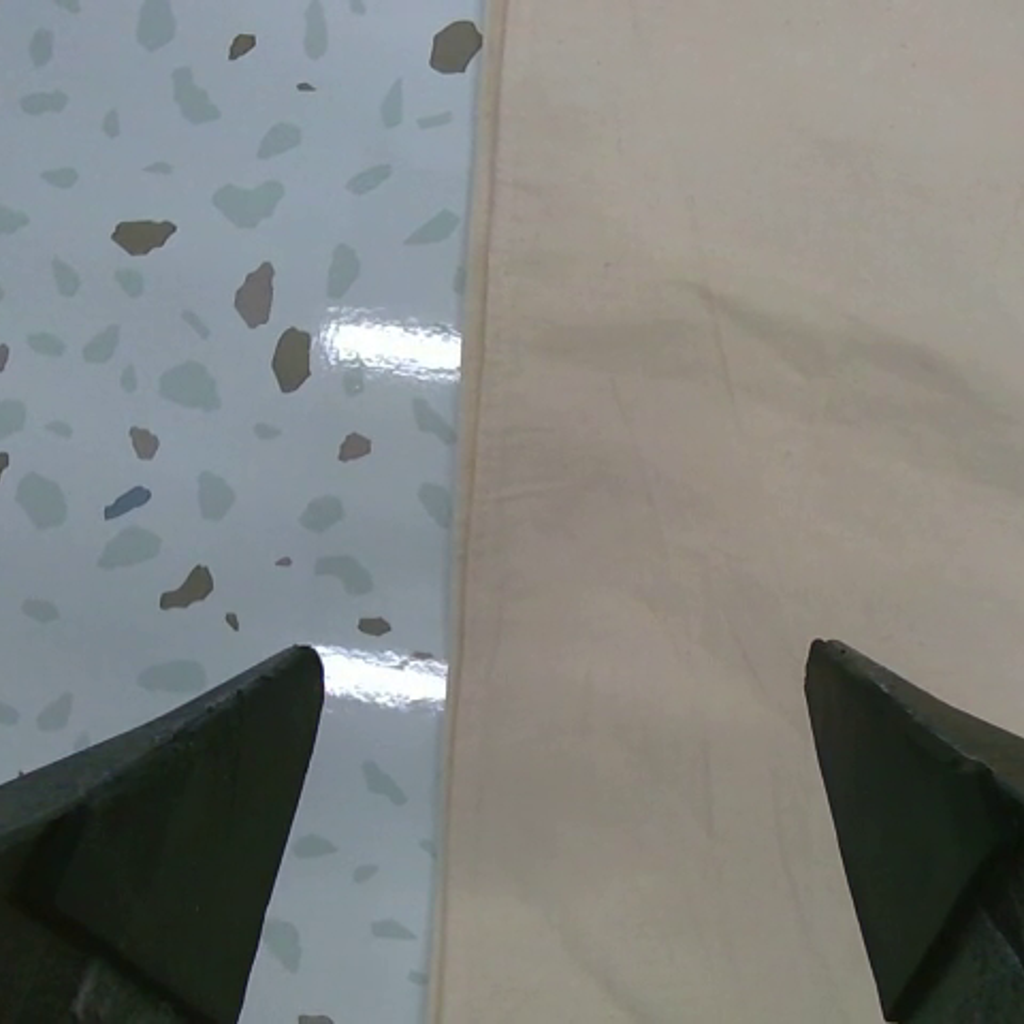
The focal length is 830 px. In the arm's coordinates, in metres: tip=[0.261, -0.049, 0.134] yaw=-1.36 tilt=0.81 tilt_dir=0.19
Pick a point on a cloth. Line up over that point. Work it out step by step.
Cloth: pixel (826, 363)
Going straight down, the gripper lands at: (571, 584)
Offset right in the image ≈ 0.082 m
Offset up in the image ≈ 0.071 m
Image right, in the arm's axes = (cos(yaw), sin(yaw)) = (cos(-1.36), sin(-1.36)) = (0.209, -0.978)
Image up, in the arm's axes = (-sin(yaw), cos(yaw)) = (0.978, 0.209)
Move = offset right * image right + offset up * image up = 0.082 * (0.209, -0.978) + 0.071 * (0.978, 0.209) = (0.087, -0.065) m
New position = tip + move = (0.261, -0.049) + (0.087, -0.065) = (0.348, -0.114) m
Distance to move = sqrt(0.087^2 + (-0.065)^2) = 0.109 m
Already lined up (within 0.02 m)? 0.109 >= 0.02, so no
